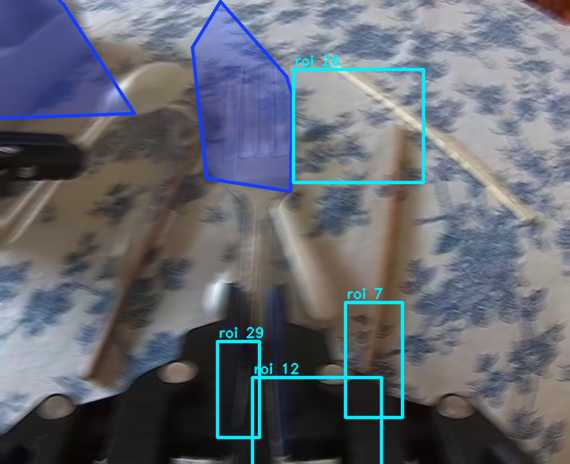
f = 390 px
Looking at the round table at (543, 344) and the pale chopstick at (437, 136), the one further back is the pale chopstick.
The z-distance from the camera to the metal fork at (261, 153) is 0.154 m.
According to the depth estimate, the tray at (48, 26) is 0.219 m from the camera.
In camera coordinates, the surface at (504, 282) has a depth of 0.202 m.
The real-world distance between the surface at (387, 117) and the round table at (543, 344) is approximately 0.181 m.
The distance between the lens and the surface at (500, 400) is 0.169 m.
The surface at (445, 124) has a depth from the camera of 0.261 m.
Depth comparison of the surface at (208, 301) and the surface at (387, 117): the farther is the surface at (387, 117).
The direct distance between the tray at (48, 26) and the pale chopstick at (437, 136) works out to 0.292 m.
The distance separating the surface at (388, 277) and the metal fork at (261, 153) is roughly 0.097 m.
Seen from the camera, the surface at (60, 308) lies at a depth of 0.177 m.
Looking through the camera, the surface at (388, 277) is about 0.200 m away.
